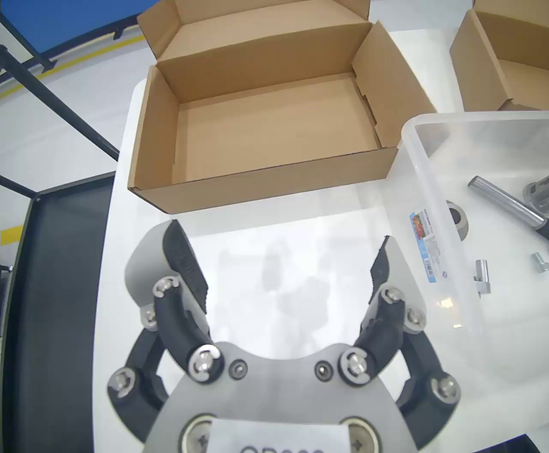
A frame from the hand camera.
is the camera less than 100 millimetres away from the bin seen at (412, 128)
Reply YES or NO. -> NO.
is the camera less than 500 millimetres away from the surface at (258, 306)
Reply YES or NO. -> YES.
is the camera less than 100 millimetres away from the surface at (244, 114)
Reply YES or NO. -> NO.
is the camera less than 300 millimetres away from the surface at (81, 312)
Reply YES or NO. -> NO.
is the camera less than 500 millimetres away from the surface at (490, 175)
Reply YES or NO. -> YES.
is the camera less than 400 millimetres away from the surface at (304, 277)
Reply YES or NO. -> YES.
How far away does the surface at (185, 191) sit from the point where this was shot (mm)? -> 210
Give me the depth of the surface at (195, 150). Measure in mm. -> 285
